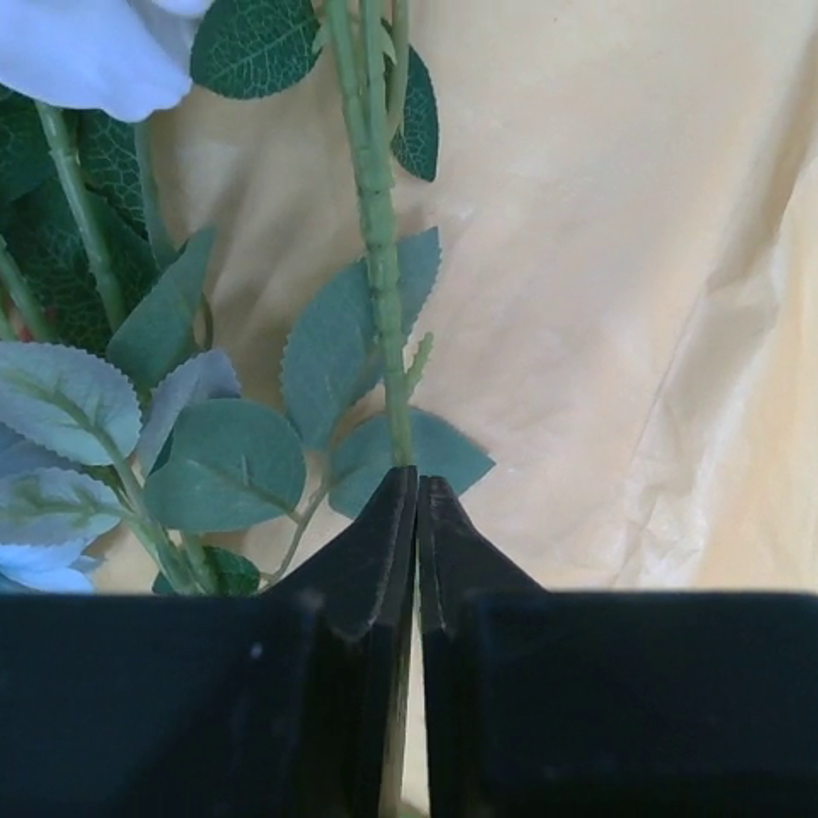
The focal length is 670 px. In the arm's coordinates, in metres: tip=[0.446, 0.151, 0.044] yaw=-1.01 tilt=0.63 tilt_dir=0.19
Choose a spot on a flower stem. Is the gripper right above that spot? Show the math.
Flower stem: pixel (55, 128)
Where the gripper would land: (395, 456)
Offset right in the picture: about -0.062 m
Offset up in the picture: about 0.073 m
Picture right, in the arm's axes = (cos(yaw), sin(yaw)) = (cos(-1.01), sin(-1.01)) = (0.532, -0.847)
Picture up, in the arm's axes = (-sin(yaw), cos(yaw)) = (0.847, 0.532)
Move = offset right * picture right + offset up * picture up = -0.062 * (0.532, -0.847) + 0.073 * (0.847, 0.532) = (0.029, 0.091) m
New position = tip + move = (0.446, 0.151) + (0.029, 0.091) = (0.475, 0.242) m
Distance to move = sqrt(0.029^2 + 0.091^2) = 0.096 m
Lined up (within 0.02 m)? 0.096 >= 0.02, so no
